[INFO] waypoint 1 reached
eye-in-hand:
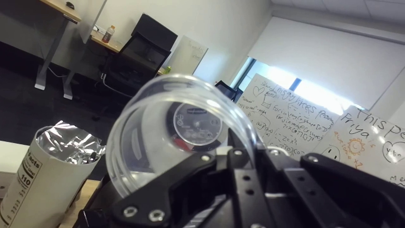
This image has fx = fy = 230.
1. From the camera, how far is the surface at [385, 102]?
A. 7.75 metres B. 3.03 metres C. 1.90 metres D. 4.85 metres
B
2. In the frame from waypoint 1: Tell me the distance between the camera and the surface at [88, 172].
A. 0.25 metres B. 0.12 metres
A
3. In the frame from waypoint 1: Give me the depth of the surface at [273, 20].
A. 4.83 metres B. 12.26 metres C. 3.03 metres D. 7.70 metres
A
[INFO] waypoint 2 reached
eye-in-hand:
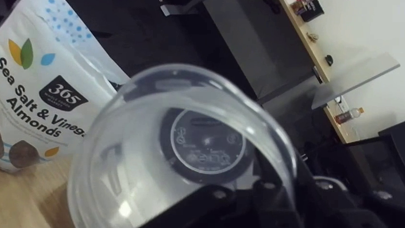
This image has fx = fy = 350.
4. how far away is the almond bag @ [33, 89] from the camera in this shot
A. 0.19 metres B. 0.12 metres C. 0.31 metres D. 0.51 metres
C
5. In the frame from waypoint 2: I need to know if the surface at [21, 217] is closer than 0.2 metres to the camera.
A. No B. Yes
A
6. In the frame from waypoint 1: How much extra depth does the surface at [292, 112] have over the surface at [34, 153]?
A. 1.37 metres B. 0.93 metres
A
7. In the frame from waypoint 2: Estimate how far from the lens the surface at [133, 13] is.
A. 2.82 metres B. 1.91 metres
A
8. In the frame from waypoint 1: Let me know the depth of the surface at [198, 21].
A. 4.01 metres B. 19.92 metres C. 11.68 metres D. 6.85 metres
A
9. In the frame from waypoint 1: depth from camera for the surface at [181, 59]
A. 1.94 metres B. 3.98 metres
B
